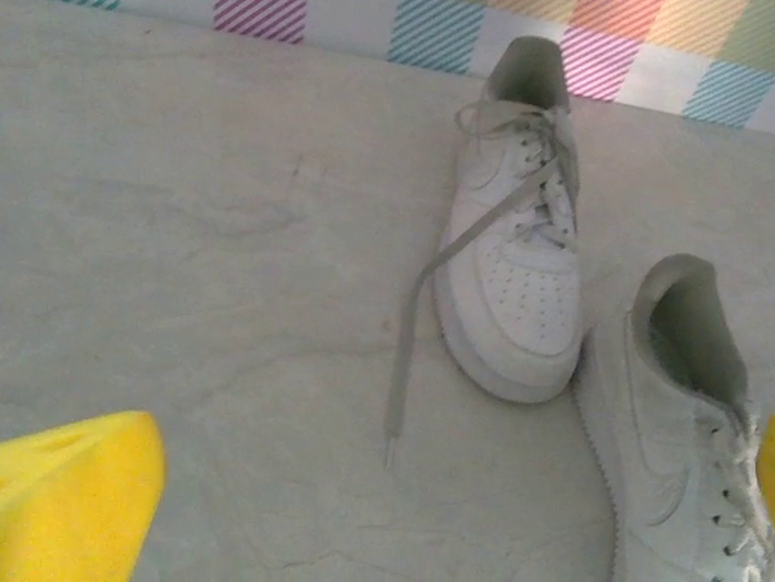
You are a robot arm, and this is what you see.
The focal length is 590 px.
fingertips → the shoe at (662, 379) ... 26 cm.
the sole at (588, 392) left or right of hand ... Right.
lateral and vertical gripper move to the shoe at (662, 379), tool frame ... Right: 11 cm, down: 14 cm.
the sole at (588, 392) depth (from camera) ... 38 cm.
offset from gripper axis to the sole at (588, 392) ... Right: 8 cm, down: 19 cm.
